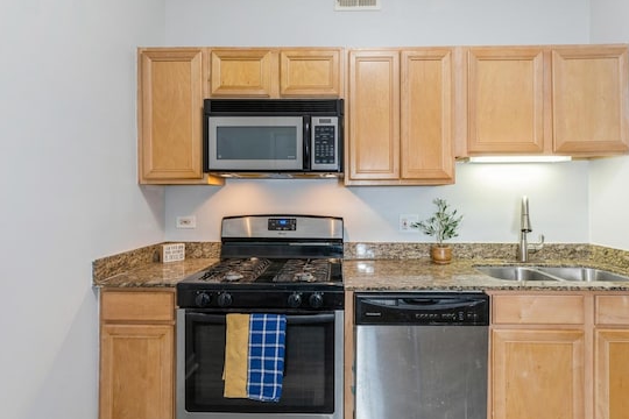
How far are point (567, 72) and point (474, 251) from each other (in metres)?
1.20

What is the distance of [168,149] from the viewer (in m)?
2.32

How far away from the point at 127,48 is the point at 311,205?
55.6 inches

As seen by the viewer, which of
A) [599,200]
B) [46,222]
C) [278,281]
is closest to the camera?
[46,222]

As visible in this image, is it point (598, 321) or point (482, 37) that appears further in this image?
point (482, 37)

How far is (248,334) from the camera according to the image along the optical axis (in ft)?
6.16

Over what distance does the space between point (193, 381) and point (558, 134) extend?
2.34m

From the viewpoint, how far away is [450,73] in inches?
86.2

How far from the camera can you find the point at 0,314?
4.61ft

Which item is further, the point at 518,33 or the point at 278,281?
the point at 518,33

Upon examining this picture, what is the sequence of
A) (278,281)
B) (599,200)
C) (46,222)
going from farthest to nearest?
(599,200), (278,281), (46,222)

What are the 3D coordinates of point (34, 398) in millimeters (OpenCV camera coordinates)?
(-1073, 725, 1574)

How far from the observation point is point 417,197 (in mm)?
2589

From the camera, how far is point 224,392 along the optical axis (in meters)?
1.92

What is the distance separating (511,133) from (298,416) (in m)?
1.89

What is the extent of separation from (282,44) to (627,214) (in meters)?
2.35

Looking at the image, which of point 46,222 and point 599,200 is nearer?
point 46,222

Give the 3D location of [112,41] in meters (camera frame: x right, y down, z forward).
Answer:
(-1.04, -0.87, 2.05)

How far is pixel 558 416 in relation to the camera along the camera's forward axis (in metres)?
1.83

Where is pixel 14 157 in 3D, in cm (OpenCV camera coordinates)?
(-107, -19, 145)

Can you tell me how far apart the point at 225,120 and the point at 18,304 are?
128 cm

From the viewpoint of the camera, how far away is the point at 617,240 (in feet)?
7.34

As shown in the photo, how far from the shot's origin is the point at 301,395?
1.91 metres
